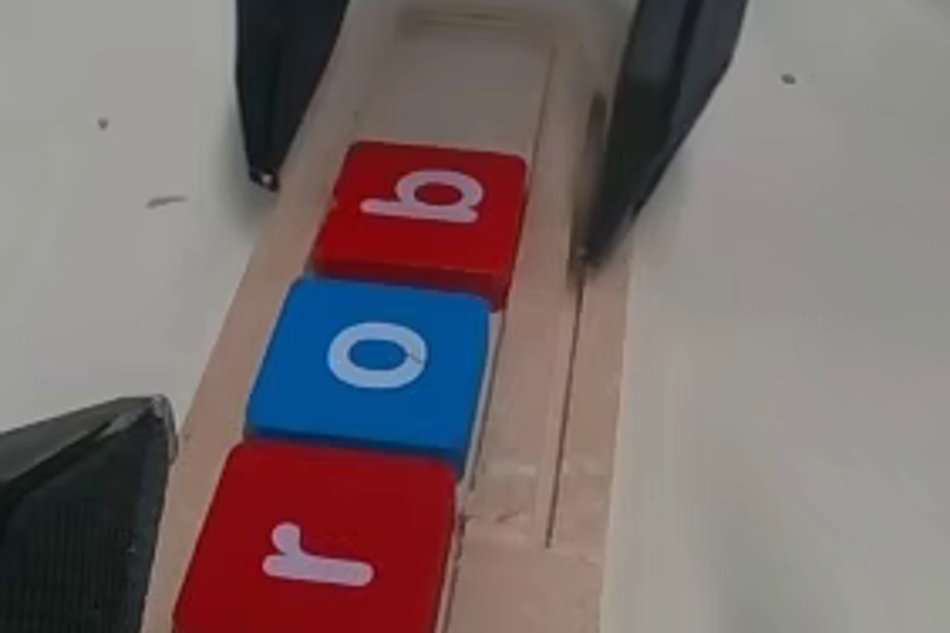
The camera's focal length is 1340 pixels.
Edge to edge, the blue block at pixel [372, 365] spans 31mm.
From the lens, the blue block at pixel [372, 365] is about 191mm away.
